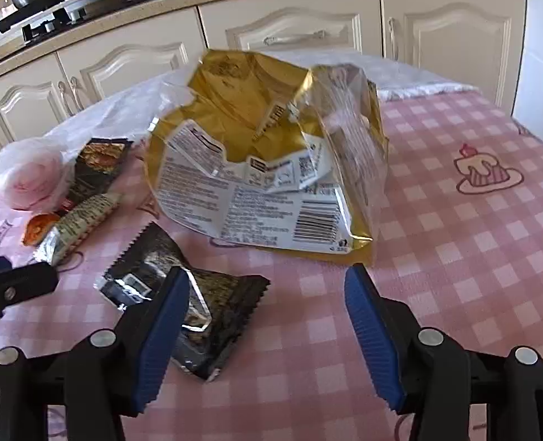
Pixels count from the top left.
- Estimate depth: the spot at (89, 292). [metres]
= 0.181
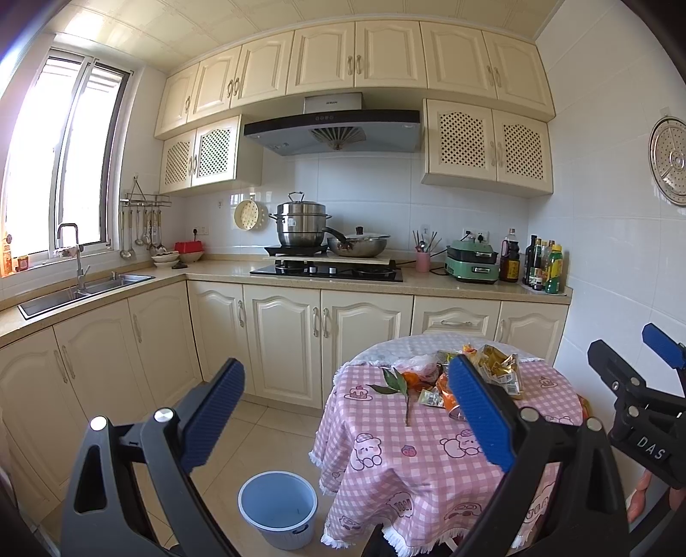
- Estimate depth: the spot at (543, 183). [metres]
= 1.066
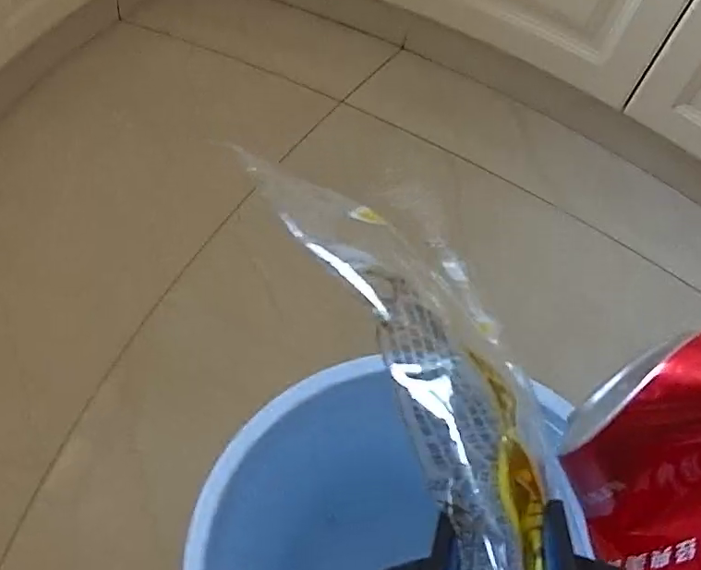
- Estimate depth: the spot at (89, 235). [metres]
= 0.641
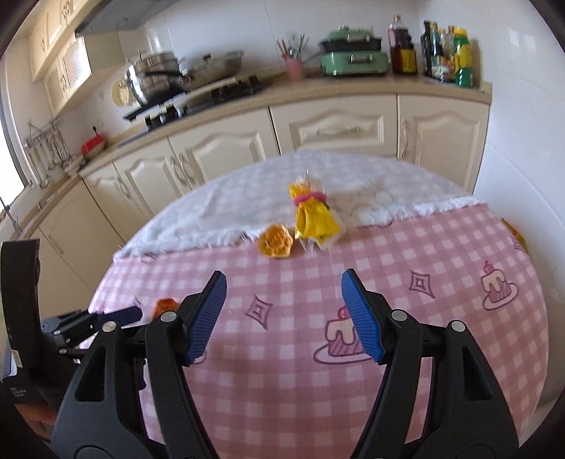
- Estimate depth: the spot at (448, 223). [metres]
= 0.193
